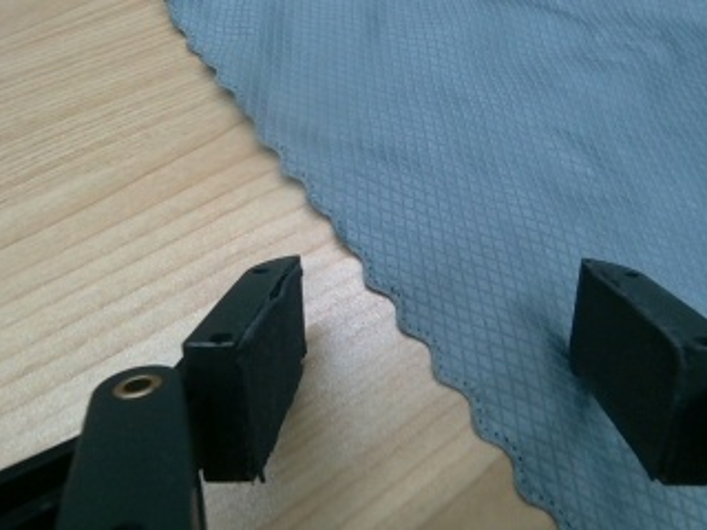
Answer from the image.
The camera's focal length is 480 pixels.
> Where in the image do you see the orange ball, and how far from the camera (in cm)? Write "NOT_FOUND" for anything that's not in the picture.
NOT_FOUND
> Where in the image do you see the cloth, and how far from the camera (in cm)? Write "NOT_FOUND" for anything that's not in the picture.
(591, 144), 13.5 cm
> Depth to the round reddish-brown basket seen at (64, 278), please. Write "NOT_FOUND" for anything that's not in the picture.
NOT_FOUND
> Under 19 cm from the camera, the spot at pixel (610, 239)? (Y/N)
Y
> which is deeper the spot at pixel (343, 497) or the spot at pixel (47, 297)
the spot at pixel (47, 297)
